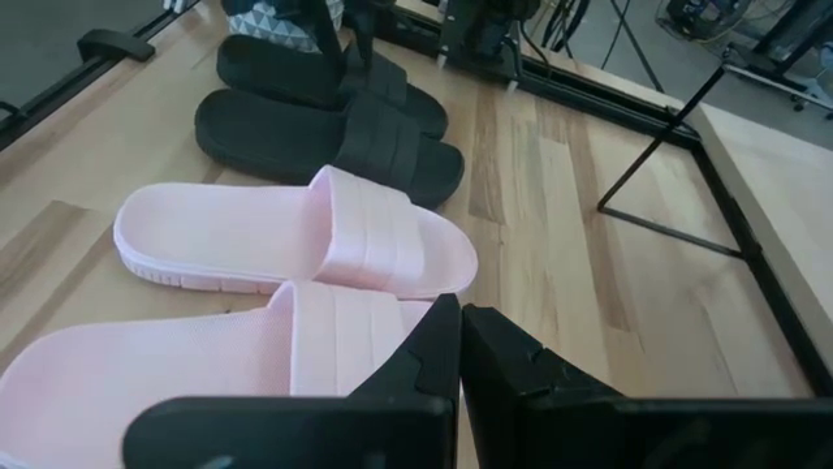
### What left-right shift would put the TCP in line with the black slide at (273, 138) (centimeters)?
left by 13.4 centimeters

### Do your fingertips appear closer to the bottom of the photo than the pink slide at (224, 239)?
yes

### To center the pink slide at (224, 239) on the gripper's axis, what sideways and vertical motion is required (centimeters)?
left by 14.4 centimeters; down by 4.6 centimeters

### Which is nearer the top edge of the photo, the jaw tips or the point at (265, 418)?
the jaw tips

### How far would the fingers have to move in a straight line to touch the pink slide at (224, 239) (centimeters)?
23.0 centimeters

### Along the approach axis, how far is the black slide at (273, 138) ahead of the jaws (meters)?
0.269 meters

